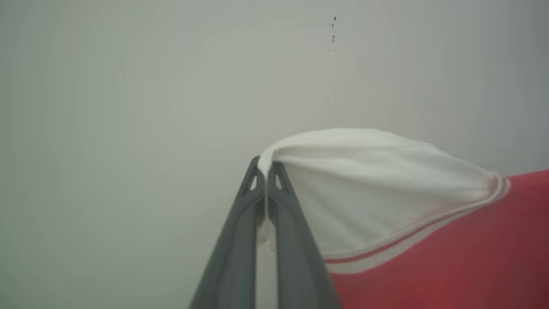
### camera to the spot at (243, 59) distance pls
36.3 cm

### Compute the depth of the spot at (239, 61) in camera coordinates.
36.2 cm

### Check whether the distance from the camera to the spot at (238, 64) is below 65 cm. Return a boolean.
True

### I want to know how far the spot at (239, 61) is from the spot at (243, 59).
0.7 cm

